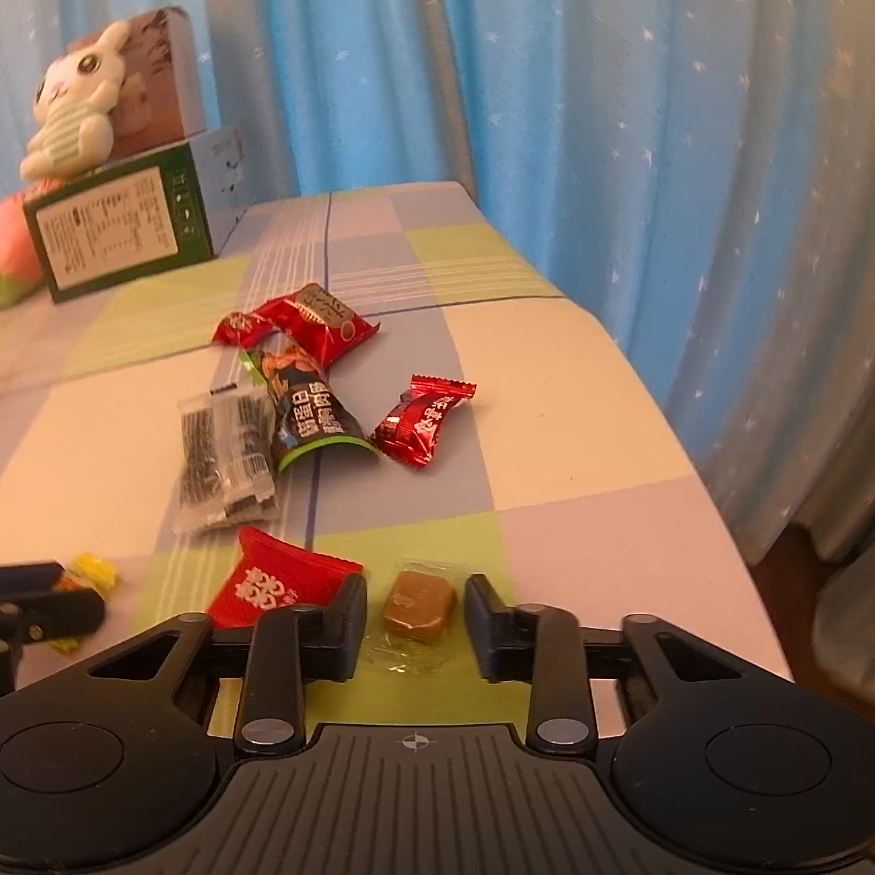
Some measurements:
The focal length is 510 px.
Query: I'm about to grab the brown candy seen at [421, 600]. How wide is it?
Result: 2.2 cm.
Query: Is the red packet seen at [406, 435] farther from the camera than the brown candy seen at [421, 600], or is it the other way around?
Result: The red packet.
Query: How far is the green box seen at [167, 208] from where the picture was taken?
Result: 40.1 cm.
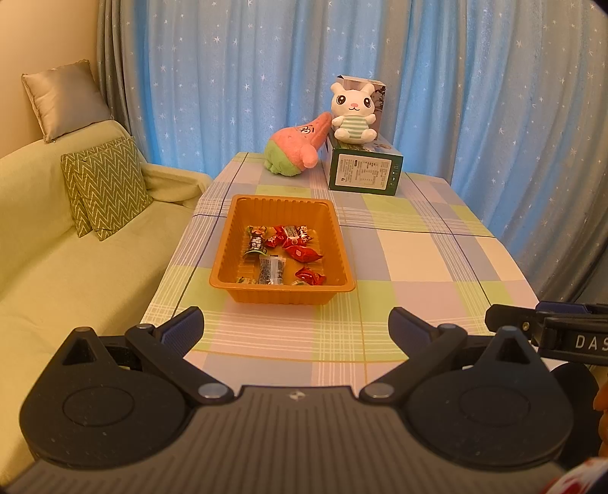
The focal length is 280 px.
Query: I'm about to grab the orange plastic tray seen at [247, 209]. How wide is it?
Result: 21.3 cm.
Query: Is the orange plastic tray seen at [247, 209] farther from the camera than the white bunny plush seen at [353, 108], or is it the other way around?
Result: The white bunny plush.
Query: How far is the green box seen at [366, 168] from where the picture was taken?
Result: 76.3 cm.
